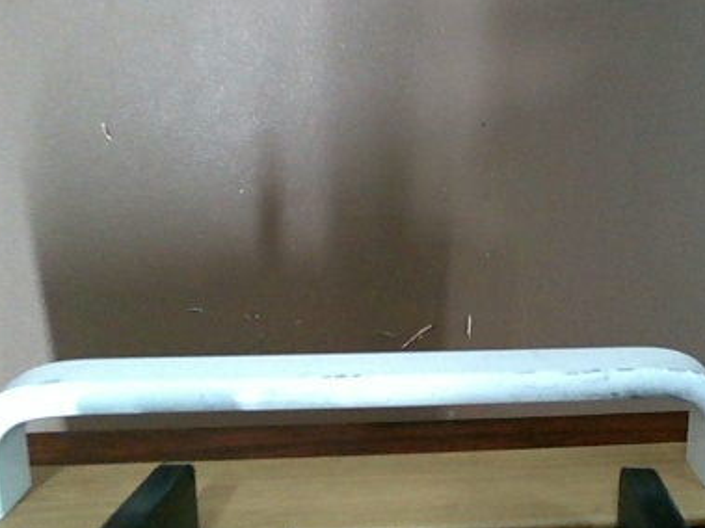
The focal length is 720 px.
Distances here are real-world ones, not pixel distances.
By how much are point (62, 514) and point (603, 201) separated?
22.0 centimetres

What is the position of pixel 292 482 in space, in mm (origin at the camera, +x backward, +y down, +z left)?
(-182, 53, 14)

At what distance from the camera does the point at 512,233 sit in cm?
29.7

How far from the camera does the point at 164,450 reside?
0.677ft

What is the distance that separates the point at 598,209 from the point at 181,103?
0.173m

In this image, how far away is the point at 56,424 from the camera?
0.864ft

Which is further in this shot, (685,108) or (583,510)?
(685,108)

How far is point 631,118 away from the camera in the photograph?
0.278 meters

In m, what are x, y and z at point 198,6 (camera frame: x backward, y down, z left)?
(-0.274, -0.097, 0.057)

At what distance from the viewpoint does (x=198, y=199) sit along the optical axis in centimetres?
29.9

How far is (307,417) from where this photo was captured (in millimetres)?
220

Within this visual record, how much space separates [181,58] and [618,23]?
0.556 feet

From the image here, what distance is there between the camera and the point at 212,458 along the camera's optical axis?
0.649 feet

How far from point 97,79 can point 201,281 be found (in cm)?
8.9

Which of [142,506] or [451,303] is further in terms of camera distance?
[451,303]

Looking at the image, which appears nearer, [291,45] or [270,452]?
[270,452]

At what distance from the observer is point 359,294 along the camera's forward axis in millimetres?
310

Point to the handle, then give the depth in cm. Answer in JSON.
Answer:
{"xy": [354, 385], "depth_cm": 16.1}
